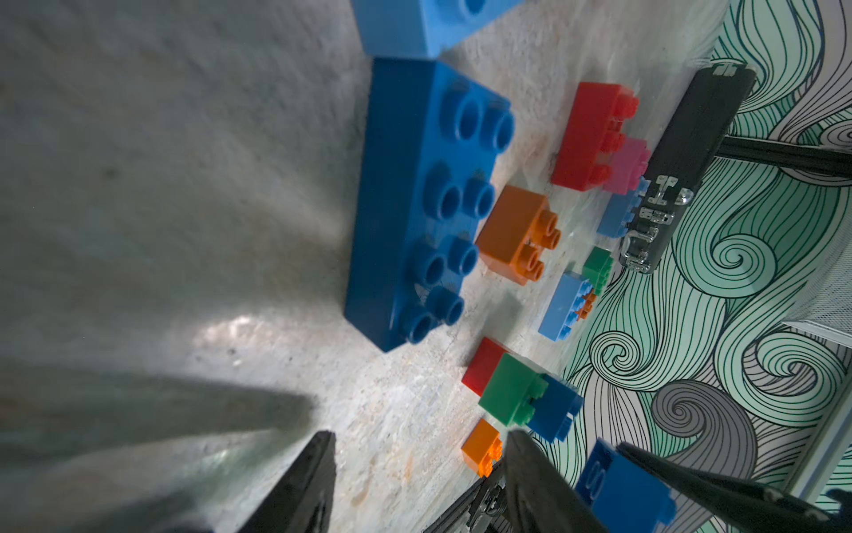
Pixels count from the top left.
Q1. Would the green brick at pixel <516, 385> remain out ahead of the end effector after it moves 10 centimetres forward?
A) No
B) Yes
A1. A

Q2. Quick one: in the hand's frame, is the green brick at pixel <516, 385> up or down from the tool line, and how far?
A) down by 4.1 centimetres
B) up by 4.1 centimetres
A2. A

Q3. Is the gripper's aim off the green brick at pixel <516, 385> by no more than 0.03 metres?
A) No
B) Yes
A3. A

